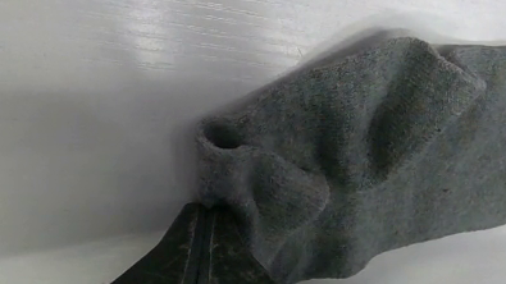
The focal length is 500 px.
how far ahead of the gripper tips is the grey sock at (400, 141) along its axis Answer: About 1.8 centimeters, forward only.
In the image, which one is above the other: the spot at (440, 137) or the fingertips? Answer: In the image, the spot at (440, 137) is above the fingertips.
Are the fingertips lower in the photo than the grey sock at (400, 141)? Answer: Yes.
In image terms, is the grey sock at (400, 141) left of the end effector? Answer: no
